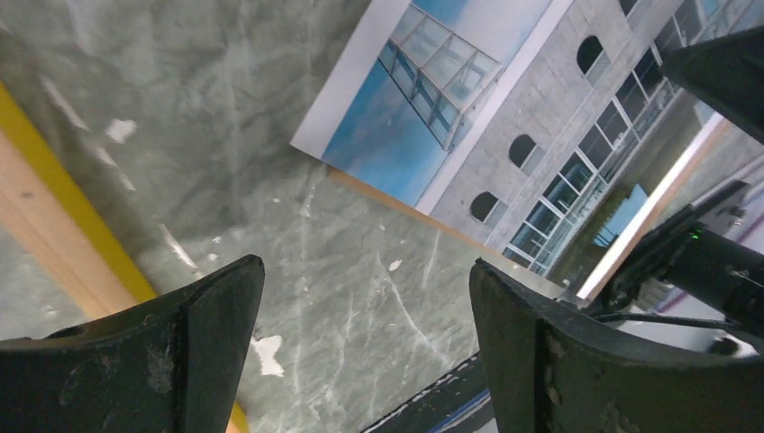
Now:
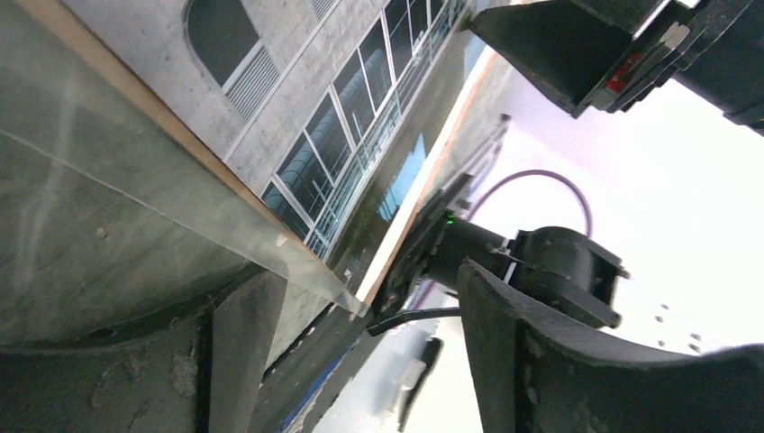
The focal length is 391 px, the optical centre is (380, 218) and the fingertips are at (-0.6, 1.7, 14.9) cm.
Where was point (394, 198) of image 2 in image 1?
[610, 231]
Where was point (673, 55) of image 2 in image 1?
out of view
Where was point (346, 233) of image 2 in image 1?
[562, 260]
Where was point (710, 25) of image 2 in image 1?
out of view
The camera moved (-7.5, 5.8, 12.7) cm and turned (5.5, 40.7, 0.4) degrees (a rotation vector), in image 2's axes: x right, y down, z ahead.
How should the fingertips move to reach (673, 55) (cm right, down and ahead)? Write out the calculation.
Match in image 1: out of view, so can't triangulate
Depth: about 14.9 cm
Right of the camera: about 11.3 cm
Down from the camera: about -6.3 cm
Offset = (right, down, depth) - fingertips = (11.3, -6.3, 14.9) - (-0.6, 1.7, 14.9) = (11.9, -8.0, 0.0) cm
Between the fingers? no
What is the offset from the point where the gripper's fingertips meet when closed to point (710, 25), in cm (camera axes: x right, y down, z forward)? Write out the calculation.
Match in image 1: out of view, so can't triangulate
Depth: about 14.2 cm
Right of the camera = (x - centre x) * depth / focal length = (710 - 380) * 14.2 / 391 = 12.0 cm
Down from the camera = (y - centre y) * depth / focal length = (25 - 218) * 14.2 / 391 = -7.0 cm
Offset = (right, down, depth) - fingertips = (12.0, -7.0, 14.2) - (-0.6, 1.7, 14.9) = (12.6, -8.7, -0.7) cm
Between the fingers? no
